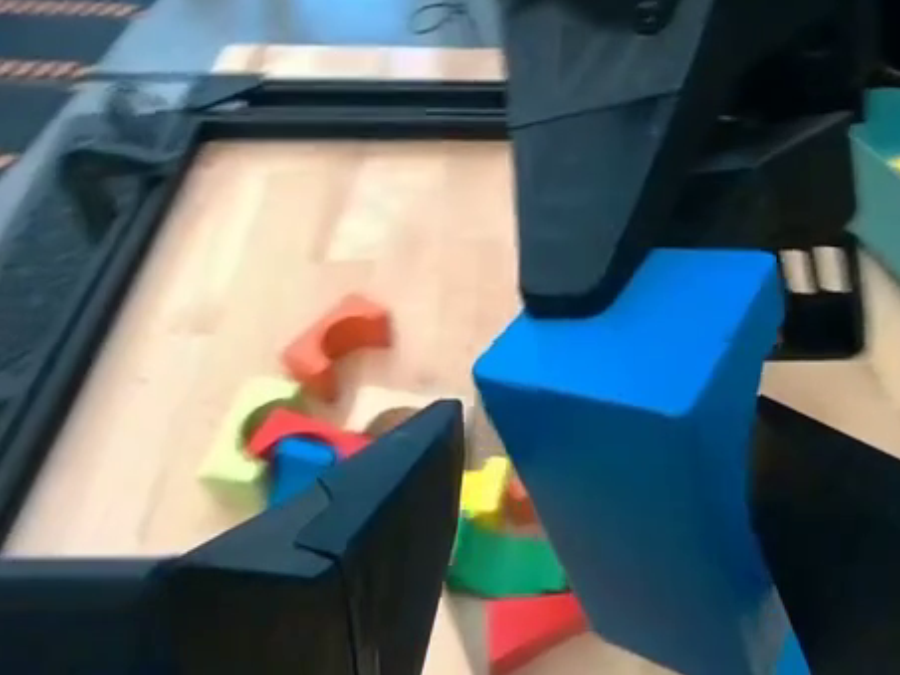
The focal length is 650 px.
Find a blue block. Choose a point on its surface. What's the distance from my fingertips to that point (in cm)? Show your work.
Where the fingertips would meet: pixel (602, 437), depth ~ 11.0 cm
Blue block: pixel (305, 456), depth ~ 32.0 cm
Forward = object depth - fingertip depth = 32.0 - 11.0 = 21.0 cm
Right of the fingertips ~ -12.8 cm
Down from the fingertips ~ 4.7 cm
Straight-line distance = sqrt(forward**2 + right**2 + down**2) = sqrt(21.0**2 + (-12.8)**2 + 4.7**2) = 25.0 cm
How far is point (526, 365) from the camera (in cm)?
8.3
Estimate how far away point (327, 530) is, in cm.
6.4
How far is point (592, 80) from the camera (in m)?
0.10
